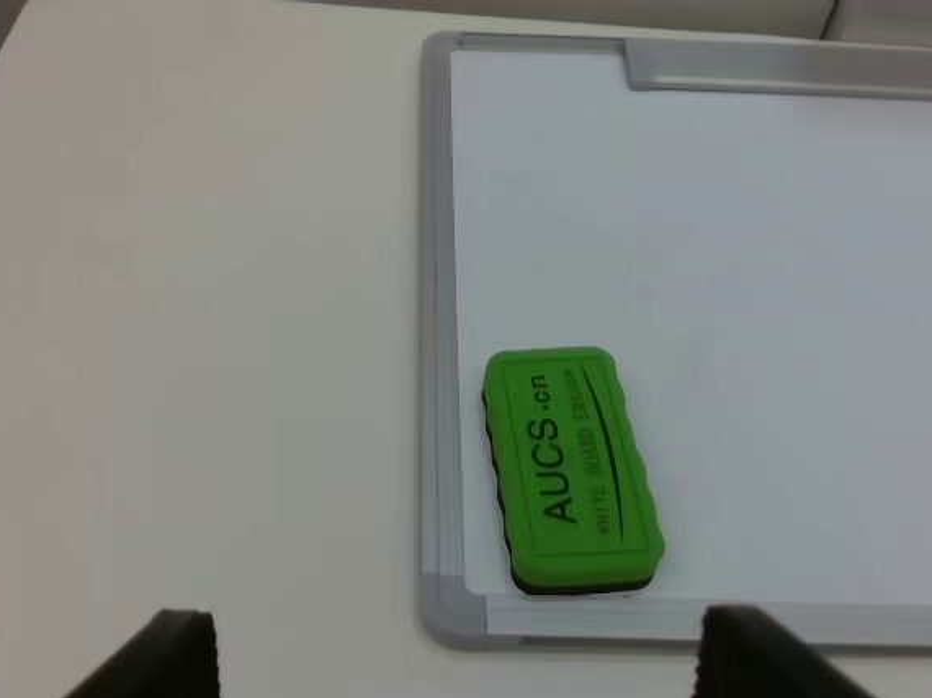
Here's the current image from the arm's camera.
Seen from the camera, the green eraser lies at a depth of 14.5 inches.
A grasp on the green eraser requires a jaw opening of about 2.2 inches.
